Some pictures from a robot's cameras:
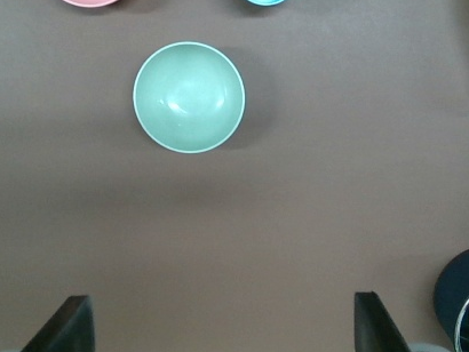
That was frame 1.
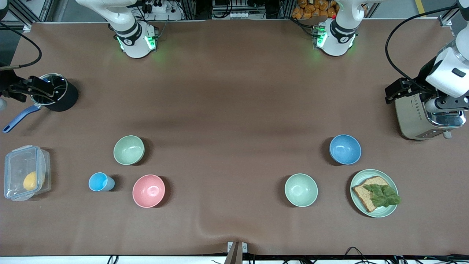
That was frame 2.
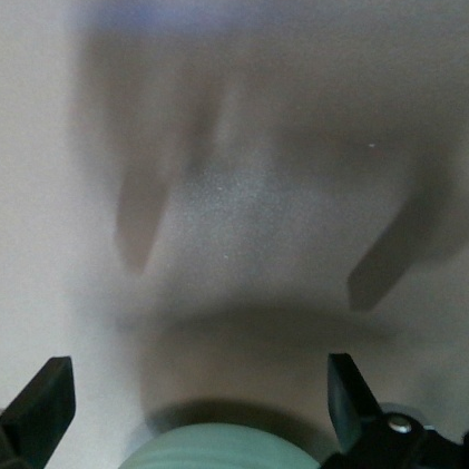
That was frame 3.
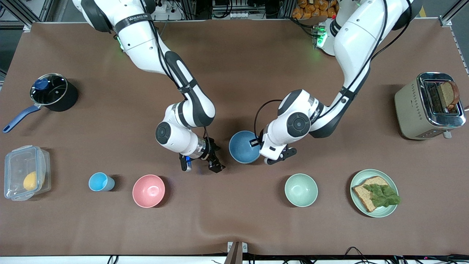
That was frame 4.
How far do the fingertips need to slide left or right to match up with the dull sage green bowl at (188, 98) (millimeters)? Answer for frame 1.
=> 71 left
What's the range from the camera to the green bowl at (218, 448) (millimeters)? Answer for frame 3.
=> 183
